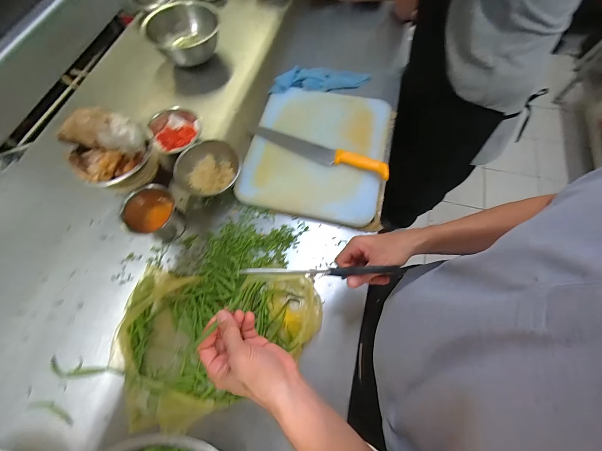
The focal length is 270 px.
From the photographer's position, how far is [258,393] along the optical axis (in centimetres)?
29.0

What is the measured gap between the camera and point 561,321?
18.2cm

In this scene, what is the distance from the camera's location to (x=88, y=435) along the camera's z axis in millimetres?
488

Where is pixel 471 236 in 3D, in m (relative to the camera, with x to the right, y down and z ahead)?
(0.261, 0.016, 0.408)

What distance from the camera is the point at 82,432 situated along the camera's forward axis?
491 mm

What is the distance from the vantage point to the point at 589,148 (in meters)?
1.64

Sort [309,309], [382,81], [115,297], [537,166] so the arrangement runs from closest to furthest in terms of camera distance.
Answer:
[309,309] < [115,297] < [382,81] < [537,166]

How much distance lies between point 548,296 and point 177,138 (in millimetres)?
790

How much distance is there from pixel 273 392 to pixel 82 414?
0.47 metres

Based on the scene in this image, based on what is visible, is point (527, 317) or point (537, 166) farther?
point (537, 166)

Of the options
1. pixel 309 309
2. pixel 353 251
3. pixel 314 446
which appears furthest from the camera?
pixel 309 309

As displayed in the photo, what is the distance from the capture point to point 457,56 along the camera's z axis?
59.8 centimetres

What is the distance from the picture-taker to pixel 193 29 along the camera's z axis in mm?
870

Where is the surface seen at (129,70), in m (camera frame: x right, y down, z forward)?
(-0.557, -0.505, 0.866)

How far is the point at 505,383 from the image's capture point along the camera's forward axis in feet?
0.66

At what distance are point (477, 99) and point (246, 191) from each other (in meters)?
0.61

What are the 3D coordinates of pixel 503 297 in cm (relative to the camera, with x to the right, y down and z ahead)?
(17.9, 6.4, 23.6)

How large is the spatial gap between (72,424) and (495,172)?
2.23 m

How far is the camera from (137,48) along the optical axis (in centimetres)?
80.0

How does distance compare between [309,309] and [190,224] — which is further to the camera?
[190,224]

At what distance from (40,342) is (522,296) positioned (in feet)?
2.73

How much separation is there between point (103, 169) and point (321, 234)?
480 millimetres

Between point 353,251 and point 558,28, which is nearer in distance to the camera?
point 353,251
